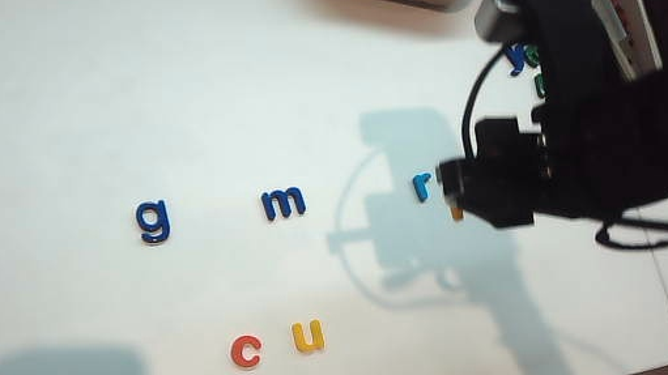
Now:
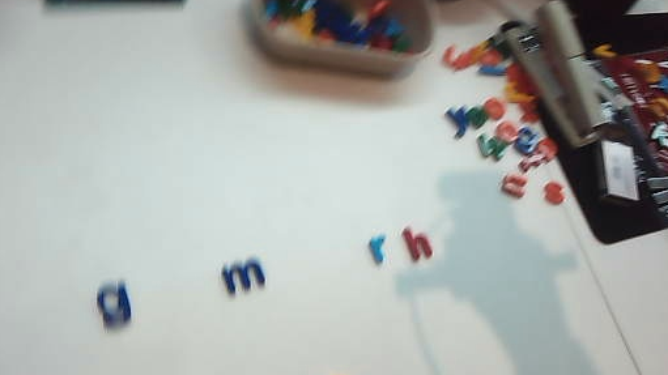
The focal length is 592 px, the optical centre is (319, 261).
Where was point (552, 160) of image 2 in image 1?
hidden
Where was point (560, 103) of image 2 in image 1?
[623, 46]
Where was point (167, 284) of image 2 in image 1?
[207, 204]
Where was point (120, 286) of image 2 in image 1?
[160, 204]
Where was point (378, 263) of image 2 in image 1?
[422, 200]
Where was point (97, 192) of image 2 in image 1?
[141, 107]
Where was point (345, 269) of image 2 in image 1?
[385, 204]
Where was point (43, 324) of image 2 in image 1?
[85, 234]
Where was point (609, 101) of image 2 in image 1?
out of view
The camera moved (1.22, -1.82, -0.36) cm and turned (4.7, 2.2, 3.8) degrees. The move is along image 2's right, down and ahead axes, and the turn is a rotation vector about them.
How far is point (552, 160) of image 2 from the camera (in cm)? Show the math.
Match in image 1: hidden, so can't triangulate
Depth ≈ 65.3 cm
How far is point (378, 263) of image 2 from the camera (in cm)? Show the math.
Match in image 1: (422, 200)
Lens distortion: small
Without the rotation = (422, 200) rotated by (-4.7, -2.2, -3.8) degrees = (396, 243)
Disparity in y = 243 - 263 = -20 px
Pixels from centre = 243 - 261 = -18 px
Depth = (focal length · move down - pixels from centre · move ahead) / disparity = (592 · (-1.82) - (-18) · (-0.36)) / (-20) = (-1077.44 - 6.48) / (-20) = -1083.92 / (-20) = 54.2 cm
